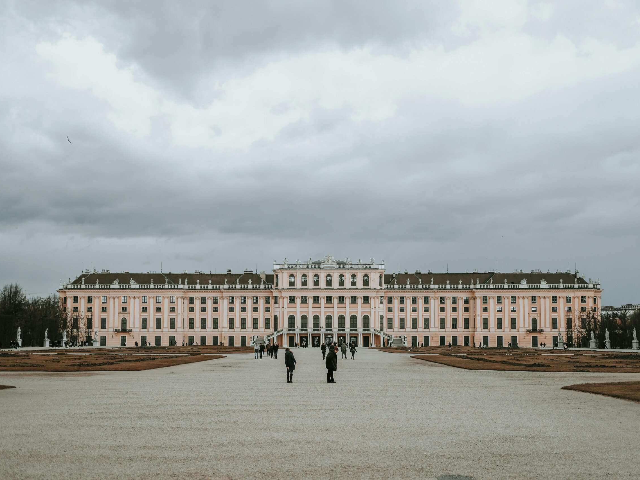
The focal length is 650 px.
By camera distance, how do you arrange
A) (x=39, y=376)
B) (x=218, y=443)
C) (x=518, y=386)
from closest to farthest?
1. (x=218, y=443)
2. (x=518, y=386)
3. (x=39, y=376)

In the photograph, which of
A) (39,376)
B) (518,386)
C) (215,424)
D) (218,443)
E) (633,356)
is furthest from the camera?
(633,356)

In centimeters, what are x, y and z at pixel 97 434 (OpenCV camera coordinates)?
(-446, 391, 1315)

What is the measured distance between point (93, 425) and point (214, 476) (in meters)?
5.63

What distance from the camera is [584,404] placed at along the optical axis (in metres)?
18.4

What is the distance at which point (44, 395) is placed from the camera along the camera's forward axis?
2055 cm

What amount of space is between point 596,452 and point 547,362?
33993mm

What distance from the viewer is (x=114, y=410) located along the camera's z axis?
16885 mm

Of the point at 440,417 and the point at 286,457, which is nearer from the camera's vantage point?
the point at 286,457

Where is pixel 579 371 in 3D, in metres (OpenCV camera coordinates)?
(13.76, 6.99, 34.05)

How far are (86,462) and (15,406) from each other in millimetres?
8084

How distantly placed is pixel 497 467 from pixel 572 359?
4158 centimetres

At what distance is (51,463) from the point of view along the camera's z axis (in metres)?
10.6

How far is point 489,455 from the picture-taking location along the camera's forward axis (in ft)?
37.2

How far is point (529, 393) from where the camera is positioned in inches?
868

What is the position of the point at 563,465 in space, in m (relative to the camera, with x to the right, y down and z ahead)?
(4.01, 3.71, 10.60)

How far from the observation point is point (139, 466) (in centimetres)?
1044

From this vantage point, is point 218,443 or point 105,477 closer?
point 105,477

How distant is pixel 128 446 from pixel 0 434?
2.95 metres

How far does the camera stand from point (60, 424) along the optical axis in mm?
14290

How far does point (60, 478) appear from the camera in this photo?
9.70 metres

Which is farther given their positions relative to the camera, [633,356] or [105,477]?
[633,356]

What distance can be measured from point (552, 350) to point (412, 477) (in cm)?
7419
